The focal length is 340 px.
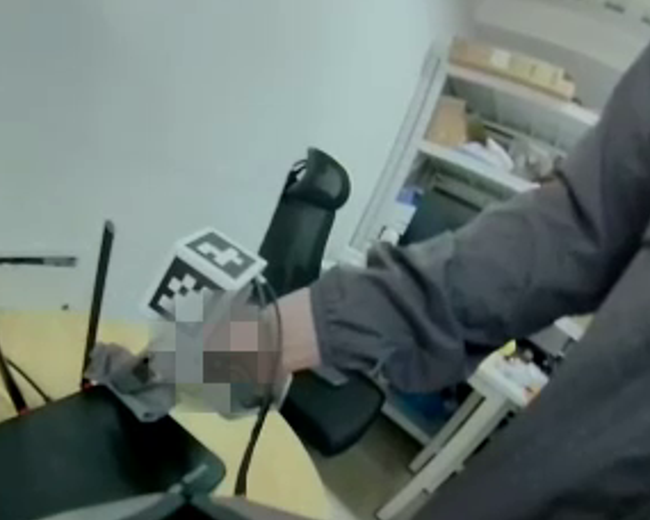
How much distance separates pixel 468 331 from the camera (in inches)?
10.36

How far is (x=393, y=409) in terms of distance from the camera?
1.948 meters

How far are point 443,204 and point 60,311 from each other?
5.040 feet

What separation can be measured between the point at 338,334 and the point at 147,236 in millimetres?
471

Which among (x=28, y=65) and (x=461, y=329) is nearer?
(x=461, y=329)

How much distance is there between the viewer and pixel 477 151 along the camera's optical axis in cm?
174.7

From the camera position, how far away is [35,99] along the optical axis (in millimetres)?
344

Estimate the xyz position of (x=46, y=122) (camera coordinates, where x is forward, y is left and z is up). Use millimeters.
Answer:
(368, 353, 217)

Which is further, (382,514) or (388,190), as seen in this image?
(388,190)

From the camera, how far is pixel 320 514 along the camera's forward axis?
338 millimetres

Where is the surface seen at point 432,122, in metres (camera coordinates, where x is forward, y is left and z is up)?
(1.818, -0.550, 0.678)

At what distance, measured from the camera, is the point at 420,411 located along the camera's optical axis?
78.24 inches

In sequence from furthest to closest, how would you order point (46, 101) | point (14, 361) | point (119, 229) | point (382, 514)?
point (382, 514), point (119, 229), point (46, 101), point (14, 361)

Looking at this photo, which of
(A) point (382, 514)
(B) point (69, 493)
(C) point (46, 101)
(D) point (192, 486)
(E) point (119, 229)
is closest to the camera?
(B) point (69, 493)

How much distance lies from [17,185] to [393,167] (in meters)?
1.681

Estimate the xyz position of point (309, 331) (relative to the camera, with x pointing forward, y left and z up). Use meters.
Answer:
(0.269, 0.011, -0.055)

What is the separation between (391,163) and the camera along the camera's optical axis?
1.823m

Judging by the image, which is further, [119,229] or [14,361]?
[119,229]

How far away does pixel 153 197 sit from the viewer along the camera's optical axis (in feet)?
1.870

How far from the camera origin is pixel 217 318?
0.821 feet

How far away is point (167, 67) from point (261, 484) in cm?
62.6

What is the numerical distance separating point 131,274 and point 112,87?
0.333m

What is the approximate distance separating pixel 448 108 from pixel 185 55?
155.5 centimetres
